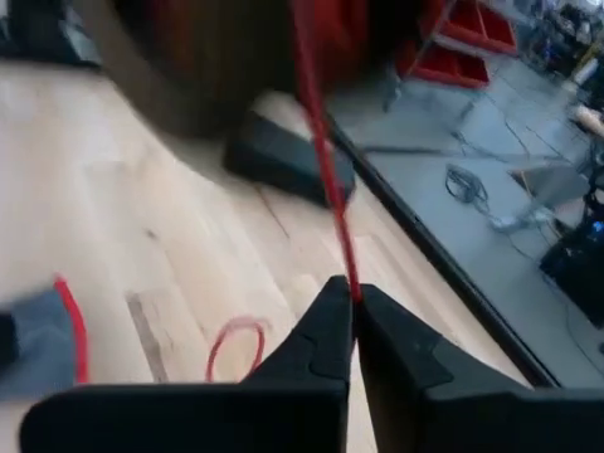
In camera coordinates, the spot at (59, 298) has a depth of 27 centimeters.
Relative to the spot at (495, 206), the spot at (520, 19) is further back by 50 centimeters.
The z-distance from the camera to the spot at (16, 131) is 39 centimeters.
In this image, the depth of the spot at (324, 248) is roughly 45 centimeters.
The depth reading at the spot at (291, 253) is 42 centimeters.
